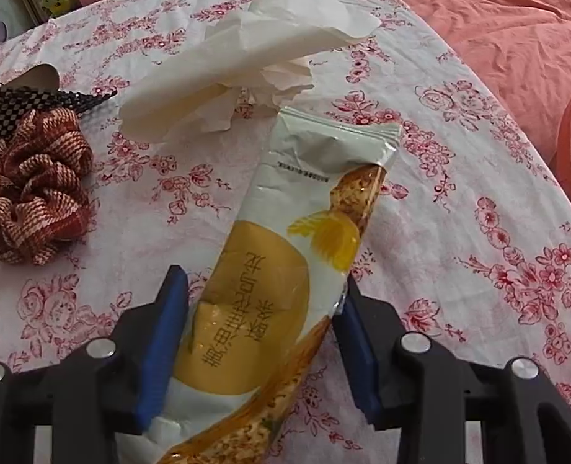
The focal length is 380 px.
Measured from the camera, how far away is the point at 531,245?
127 mm

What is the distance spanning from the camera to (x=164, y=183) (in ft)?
0.540

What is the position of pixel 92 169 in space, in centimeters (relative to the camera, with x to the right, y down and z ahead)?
(-9.9, -3.1, 17.7)

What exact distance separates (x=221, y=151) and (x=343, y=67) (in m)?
0.086

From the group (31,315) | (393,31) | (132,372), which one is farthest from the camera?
(393,31)

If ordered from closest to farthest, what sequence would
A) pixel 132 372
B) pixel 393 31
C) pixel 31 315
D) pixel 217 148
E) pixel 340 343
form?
pixel 132 372 → pixel 340 343 → pixel 31 315 → pixel 217 148 → pixel 393 31

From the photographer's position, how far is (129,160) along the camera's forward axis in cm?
17.6

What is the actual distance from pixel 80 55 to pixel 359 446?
0.316m

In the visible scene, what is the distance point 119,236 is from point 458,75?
0.627 feet

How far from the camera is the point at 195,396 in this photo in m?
0.092

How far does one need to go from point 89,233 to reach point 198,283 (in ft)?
0.198

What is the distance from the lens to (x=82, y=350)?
0.074 m

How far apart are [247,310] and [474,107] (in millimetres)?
149

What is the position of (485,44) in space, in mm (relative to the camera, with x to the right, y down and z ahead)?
(386, -337, 584)

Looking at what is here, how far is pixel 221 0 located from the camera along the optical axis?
0.266m

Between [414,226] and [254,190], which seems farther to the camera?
[414,226]

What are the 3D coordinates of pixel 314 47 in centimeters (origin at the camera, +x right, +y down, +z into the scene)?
(1.3, -7.5, 14.3)

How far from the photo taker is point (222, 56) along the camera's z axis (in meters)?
0.141

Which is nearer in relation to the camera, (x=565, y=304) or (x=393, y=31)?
(x=565, y=304)

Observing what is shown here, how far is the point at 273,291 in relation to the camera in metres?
0.104

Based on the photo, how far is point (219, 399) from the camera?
92mm

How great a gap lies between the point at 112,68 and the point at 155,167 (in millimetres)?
118

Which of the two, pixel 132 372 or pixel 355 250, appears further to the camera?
pixel 355 250
